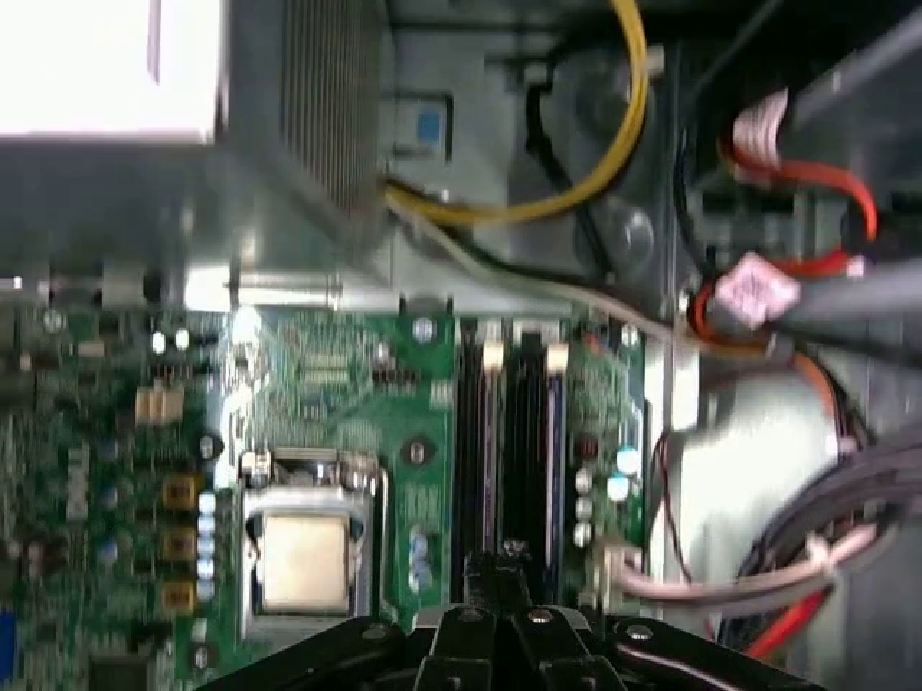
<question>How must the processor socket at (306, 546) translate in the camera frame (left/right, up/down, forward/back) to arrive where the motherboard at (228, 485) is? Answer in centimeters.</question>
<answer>Left by 2.9 cm / up by 2.0 cm / forward by 0.3 cm</answer>
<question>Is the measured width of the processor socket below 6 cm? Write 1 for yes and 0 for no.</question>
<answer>1</answer>
